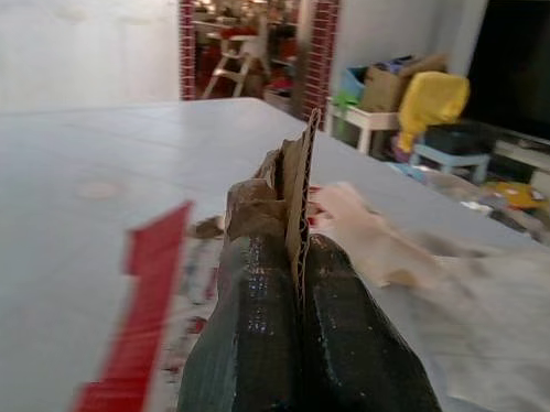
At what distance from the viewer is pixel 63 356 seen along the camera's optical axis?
0.252 meters

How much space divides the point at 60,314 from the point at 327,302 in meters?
0.271

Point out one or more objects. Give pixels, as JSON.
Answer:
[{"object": "thin cardboard scrap", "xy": [299, 170]}]

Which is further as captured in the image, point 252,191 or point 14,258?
point 14,258

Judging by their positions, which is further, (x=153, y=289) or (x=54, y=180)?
(x=54, y=180)

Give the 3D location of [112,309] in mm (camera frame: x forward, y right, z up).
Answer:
(293, -108, -69)

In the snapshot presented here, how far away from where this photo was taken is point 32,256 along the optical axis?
348 millimetres

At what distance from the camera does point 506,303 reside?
330 mm

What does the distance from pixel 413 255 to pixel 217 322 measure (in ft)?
0.976

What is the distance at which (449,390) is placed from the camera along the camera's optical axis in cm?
25.0

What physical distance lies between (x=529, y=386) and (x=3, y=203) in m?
0.461

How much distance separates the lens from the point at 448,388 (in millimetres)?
251

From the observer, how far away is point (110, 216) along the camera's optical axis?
0.417 m

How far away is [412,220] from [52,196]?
36.5cm

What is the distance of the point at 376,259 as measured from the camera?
0.348 metres

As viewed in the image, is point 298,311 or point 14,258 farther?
point 14,258

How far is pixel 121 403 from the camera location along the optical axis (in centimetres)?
22.4

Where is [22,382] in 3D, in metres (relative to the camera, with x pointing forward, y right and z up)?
(0.232, -0.136, -0.096)
